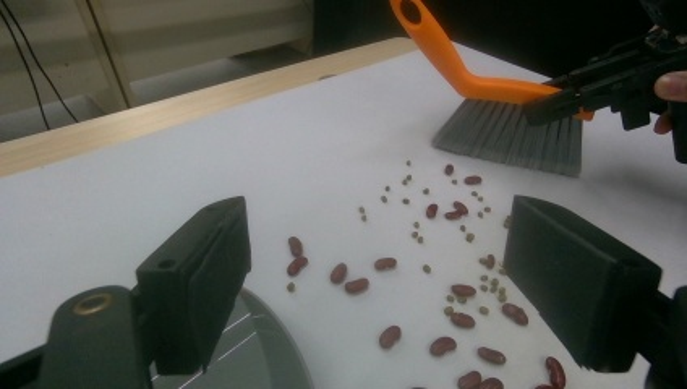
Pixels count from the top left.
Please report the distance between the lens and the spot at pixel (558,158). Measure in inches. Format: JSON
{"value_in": 13.9}
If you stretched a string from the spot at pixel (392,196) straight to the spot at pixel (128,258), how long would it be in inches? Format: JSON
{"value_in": 8.1}
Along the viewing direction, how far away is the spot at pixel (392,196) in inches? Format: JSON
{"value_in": 12.0}
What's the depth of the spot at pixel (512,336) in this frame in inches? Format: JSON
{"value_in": 8.5}
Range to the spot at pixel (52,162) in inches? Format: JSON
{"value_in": 13.2}
